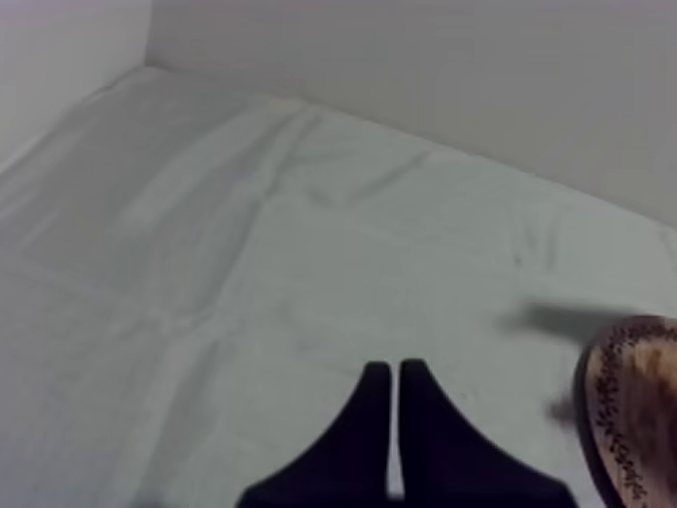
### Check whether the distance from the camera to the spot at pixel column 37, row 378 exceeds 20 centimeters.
yes

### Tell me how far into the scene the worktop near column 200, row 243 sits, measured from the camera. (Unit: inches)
Approximately 16.6 inches.

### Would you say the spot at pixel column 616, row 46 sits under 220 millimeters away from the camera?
no

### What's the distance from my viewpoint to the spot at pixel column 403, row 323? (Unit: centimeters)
I'd say 39.0 centimeters.

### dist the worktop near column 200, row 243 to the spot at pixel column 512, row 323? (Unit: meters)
My estimate is 0.265 meters.

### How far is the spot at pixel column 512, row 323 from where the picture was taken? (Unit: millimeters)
Its depth is about 412 millimeters.

